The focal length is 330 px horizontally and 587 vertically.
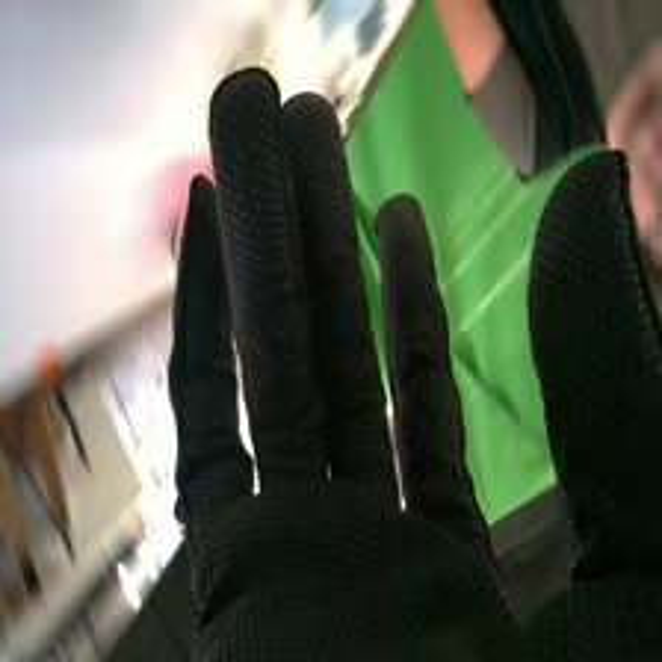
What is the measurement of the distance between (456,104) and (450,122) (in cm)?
3.8

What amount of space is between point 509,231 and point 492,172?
0.142 meters

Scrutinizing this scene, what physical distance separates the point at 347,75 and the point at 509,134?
488mm

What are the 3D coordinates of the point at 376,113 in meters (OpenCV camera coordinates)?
(0.169, -0.482, 1.328)

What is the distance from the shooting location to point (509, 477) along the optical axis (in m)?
1.423

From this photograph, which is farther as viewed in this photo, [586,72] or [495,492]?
[495,492]

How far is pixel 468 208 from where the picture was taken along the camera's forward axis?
1259 mm

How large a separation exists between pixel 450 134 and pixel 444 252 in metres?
0.255

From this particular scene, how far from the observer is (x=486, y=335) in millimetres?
1351

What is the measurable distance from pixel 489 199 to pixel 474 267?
156mm

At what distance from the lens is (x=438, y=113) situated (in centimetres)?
123.0

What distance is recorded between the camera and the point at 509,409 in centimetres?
137.5

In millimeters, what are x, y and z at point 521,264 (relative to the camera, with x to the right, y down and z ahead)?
(699, -135, 1238)

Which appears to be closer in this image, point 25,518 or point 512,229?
point 25,518

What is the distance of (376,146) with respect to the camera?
134.9cm

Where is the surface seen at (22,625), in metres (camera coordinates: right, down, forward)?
(-0.557, 0.298, 0.594)

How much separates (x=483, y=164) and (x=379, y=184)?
39.0 centimetres

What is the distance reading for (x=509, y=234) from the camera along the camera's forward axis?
122.9 centimetres

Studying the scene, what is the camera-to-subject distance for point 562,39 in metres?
0.619

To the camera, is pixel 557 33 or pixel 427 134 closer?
pixel 557 33

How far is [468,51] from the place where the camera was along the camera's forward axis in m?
0.661
